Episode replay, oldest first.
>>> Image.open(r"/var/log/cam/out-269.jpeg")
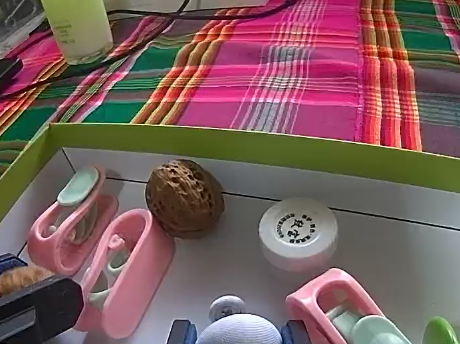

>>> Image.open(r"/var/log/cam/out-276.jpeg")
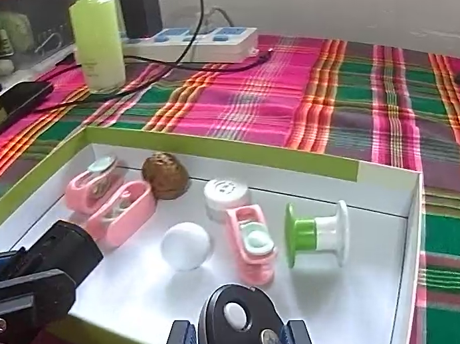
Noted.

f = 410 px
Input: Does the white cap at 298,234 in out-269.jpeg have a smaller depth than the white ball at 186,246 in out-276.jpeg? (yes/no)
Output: Yes.
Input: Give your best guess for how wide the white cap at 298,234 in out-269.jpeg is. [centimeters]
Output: 2.6 cm.
